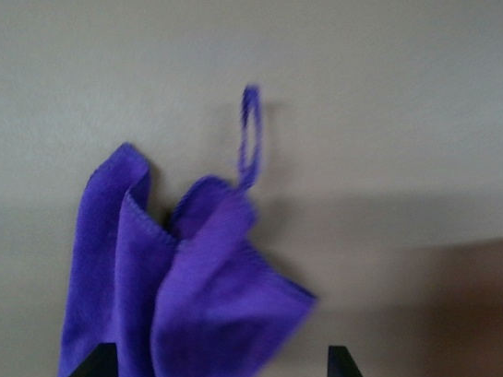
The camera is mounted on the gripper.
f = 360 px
| lateral correction for the cloth near (195, 309) | left |
| gripper advance needed to reach the cloth near (195, 309) | 0.026 m |
| fingers-to-cloth near (195, 309) vertical offset, tool frame | 0.011 m up |
